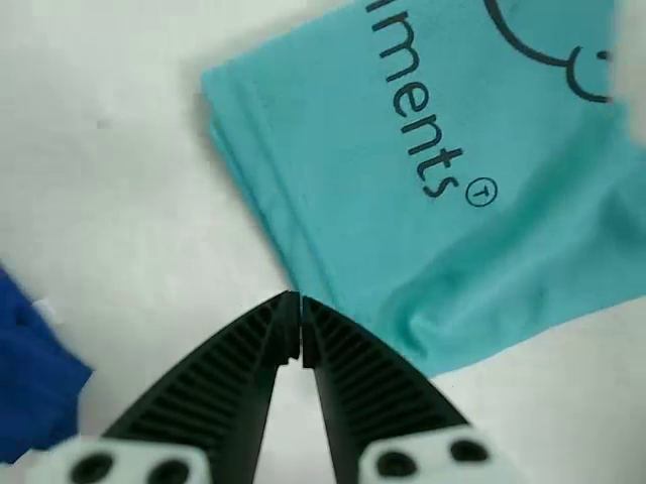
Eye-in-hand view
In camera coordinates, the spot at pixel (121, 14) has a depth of 0.165 meters.
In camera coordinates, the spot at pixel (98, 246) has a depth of 0.195 meters.
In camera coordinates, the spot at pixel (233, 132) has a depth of 0.178 meters.
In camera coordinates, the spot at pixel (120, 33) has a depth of 0.167 meters.
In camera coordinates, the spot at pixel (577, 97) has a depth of 0.173 meters.
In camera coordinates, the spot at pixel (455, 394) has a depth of 0.223 meters.
